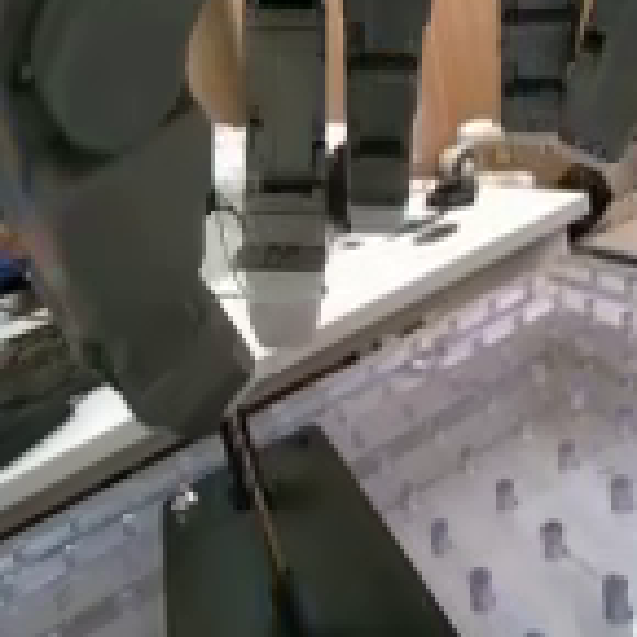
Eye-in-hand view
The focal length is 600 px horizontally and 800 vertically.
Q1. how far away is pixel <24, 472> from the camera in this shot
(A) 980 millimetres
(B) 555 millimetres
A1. B

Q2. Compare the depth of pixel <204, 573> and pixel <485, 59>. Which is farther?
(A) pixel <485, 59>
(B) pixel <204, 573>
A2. A

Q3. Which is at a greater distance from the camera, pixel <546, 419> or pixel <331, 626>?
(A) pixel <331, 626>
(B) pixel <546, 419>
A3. B

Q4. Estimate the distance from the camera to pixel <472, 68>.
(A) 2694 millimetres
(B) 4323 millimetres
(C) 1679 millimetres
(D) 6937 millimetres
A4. A

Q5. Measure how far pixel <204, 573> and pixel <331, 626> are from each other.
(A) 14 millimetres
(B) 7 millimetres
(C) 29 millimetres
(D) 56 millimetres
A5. D

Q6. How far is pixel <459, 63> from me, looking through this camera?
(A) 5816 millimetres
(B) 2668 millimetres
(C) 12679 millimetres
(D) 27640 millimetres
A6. B

